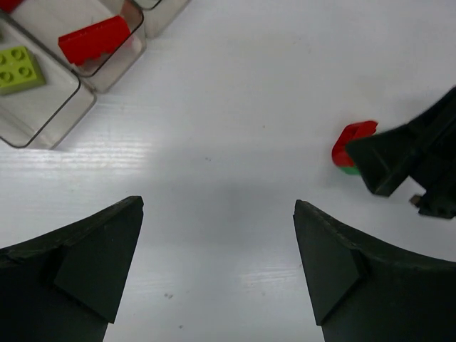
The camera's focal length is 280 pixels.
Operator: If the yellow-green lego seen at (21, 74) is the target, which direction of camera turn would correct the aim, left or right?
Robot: left
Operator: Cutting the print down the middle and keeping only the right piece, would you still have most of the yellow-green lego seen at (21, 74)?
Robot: no
